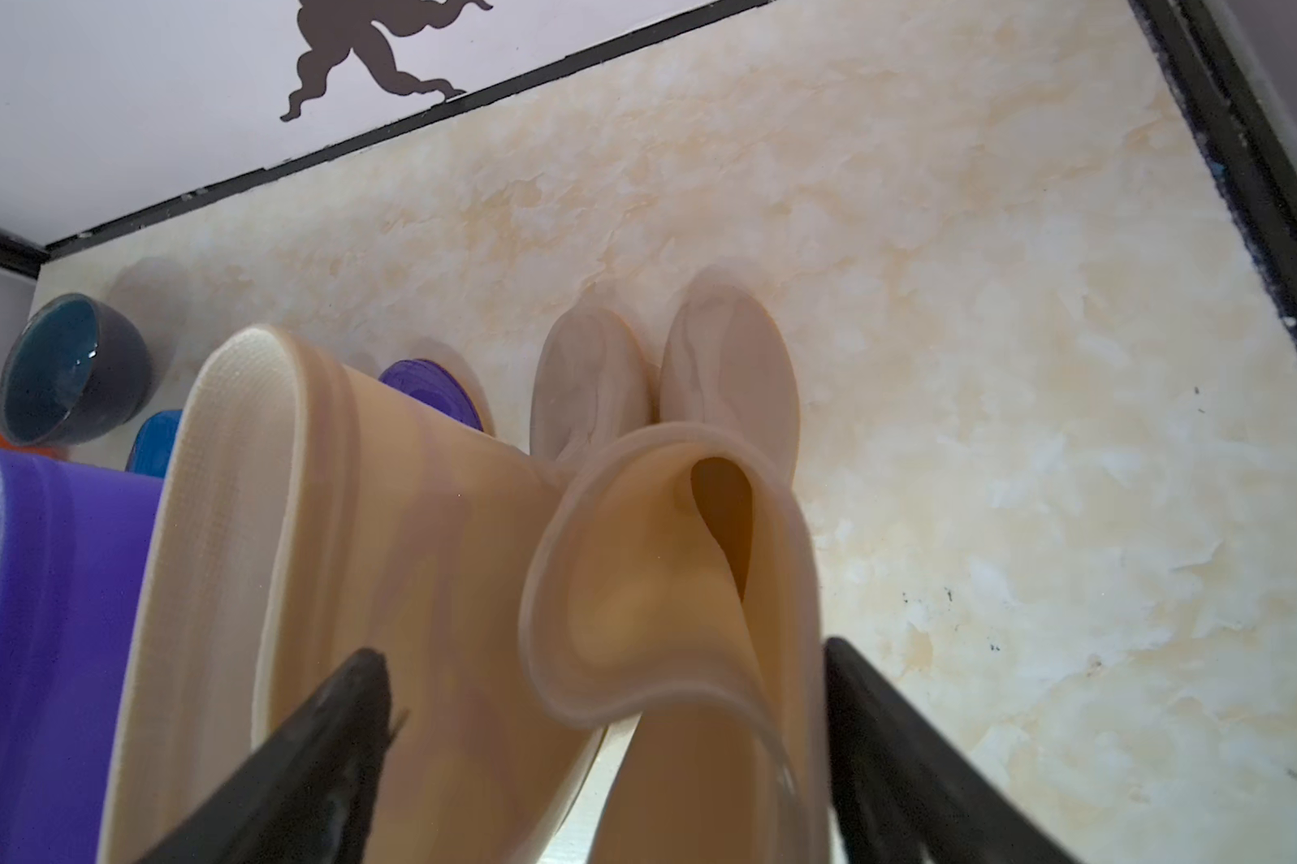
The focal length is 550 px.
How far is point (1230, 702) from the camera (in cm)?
25.9
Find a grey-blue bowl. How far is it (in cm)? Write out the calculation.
Location: (97, 376)
Edges: (74, 293), (74, 443)
Apparent size = 443 - 293 = 150 px
Physical size ≈ 14.0 cm
Distance from the camera = focal length * physical size / apparent size = 550 * 14.0 / 150 = 51.3 cm
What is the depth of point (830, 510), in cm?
33.3
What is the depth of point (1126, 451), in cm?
29.5
